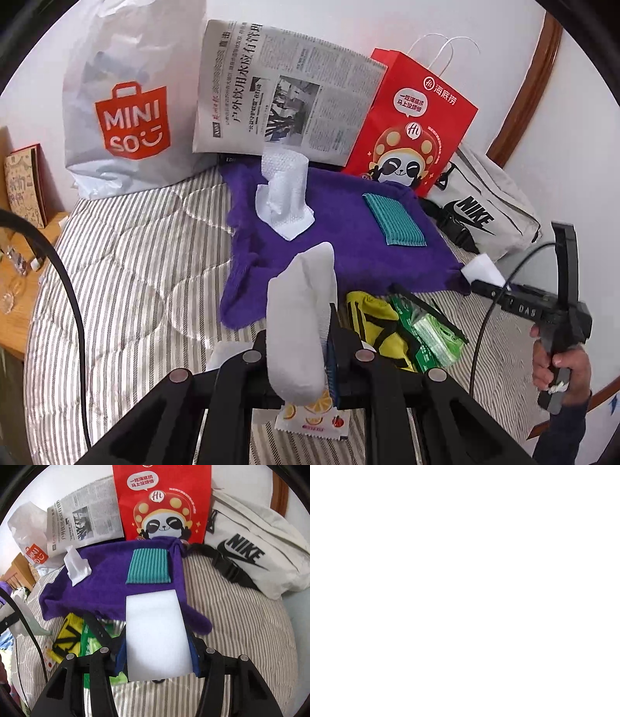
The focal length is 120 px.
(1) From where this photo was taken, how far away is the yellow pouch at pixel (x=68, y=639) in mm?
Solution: ~160 millimeters
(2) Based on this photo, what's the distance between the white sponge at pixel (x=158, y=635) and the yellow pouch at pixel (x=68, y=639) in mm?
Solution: ~182 millimeters
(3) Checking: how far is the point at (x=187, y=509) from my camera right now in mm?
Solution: ~223 millimeters
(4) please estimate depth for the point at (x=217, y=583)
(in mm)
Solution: ~241 millimeters
